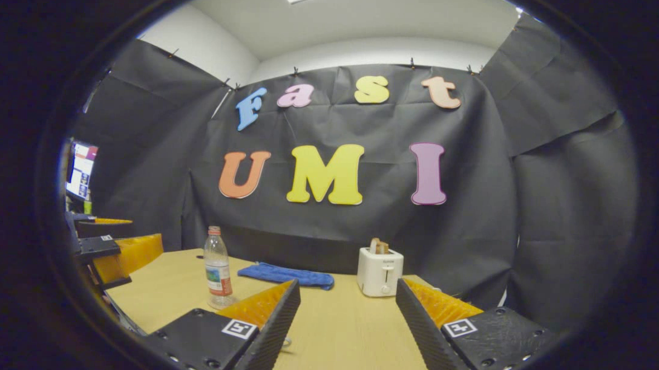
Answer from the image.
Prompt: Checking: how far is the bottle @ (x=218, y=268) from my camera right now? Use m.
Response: Maybe 0.355 meters.

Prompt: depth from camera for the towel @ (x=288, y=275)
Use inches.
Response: It's about 25.4 inches away.

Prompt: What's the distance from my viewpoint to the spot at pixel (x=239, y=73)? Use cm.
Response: The spot at pixel (x=239, y=73) sits about 161.5 centimeters away.

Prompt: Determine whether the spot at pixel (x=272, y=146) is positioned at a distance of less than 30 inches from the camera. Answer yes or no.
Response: No

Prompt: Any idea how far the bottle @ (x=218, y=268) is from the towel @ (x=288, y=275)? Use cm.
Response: Close to 35.2 centimeters.

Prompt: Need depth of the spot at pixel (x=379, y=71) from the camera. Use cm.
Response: Close to 105.6 centimeters.

